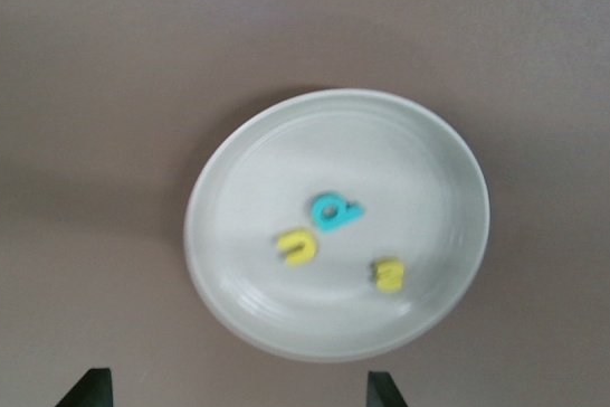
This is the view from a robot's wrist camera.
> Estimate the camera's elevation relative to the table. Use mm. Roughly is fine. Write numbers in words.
two hundred seventy-seven millimetres
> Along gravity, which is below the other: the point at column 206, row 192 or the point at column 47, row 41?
the point at column 47, row 41
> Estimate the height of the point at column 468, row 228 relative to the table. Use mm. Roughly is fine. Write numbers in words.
seventeen millimetres
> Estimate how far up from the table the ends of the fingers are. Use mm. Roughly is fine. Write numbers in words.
one hundred fifty-five millimetres
